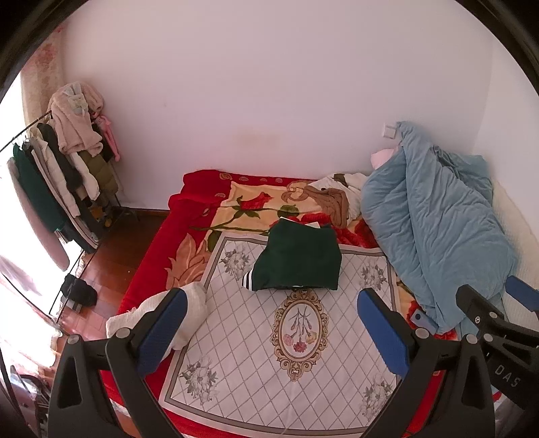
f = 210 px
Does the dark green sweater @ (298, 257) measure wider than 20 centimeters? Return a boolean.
true
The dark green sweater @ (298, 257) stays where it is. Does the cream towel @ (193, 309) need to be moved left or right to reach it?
right
